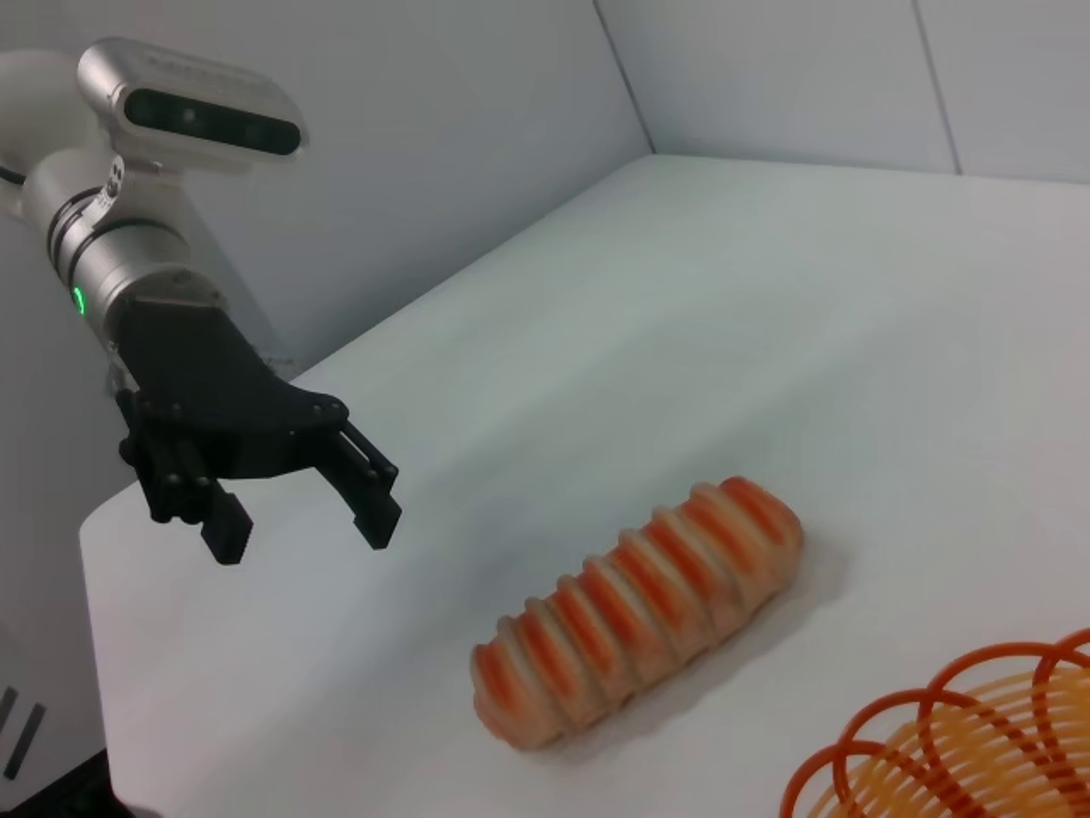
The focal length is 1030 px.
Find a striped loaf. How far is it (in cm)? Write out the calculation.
Pixel: (683, 580)
Edge pixels: (483, 719), (785, 506)
Size in the image = √((785 − 483)² + (719 − 506)²) = 370 px
Real size ≈ 15.5 cm
Distance from the camera = focal length × real size ÷ size in the image = 1030 × 15.5 ÷ 370 = 43.1 cm
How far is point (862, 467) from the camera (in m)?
0.47
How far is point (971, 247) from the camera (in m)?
0.58
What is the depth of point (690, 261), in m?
0.75
